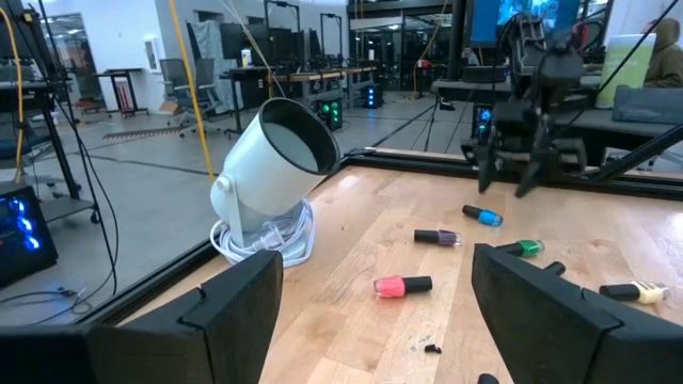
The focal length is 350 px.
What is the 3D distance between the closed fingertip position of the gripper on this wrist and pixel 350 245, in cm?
36.9

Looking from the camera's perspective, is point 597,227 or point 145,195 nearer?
point 597,227

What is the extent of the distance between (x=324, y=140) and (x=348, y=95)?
5567 mm

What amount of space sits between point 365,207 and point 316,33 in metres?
5.146

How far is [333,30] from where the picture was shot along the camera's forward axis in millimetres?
5297

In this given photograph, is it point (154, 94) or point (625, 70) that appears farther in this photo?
point (154, 94)

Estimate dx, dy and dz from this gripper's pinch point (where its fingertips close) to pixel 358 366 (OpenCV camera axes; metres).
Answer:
(0.001, 0.124, 0.178)

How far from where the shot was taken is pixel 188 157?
3915mm

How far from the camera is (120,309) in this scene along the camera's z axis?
34.2 cm

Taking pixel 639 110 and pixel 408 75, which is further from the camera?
pixel 408 75

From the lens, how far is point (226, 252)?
0.412 meters

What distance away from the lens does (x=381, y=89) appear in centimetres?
571.4

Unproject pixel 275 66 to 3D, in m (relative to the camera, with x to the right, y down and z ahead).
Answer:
(-0.885, -1.666, 4.462)

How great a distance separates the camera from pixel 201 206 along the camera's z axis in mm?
2674

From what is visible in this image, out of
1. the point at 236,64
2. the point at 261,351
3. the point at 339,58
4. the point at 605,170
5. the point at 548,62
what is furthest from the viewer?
the point at 339,58

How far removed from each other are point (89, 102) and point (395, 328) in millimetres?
6816

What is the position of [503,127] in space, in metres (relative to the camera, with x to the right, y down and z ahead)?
(0.248, -0.106, 0.538)

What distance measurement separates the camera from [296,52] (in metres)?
4.854

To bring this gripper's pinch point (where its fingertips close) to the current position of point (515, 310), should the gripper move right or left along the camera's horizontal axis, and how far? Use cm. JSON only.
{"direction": "right", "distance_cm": 3.1}

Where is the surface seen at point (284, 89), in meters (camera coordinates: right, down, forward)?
(-0.797, -1.416, 4.599)

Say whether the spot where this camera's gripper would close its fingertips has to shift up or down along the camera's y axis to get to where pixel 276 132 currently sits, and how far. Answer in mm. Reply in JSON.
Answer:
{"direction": "up", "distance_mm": 98}

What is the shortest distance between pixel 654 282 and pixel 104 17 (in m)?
6.909

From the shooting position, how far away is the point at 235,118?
4.696m

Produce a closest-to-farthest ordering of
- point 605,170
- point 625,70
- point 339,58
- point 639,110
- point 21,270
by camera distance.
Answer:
point 605,170
point 639,110
point 625,70
point 21,270
point 339,58

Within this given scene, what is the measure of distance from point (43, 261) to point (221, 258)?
85.30 inches

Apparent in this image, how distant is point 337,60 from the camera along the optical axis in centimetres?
524.1

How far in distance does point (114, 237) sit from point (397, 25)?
4.922m
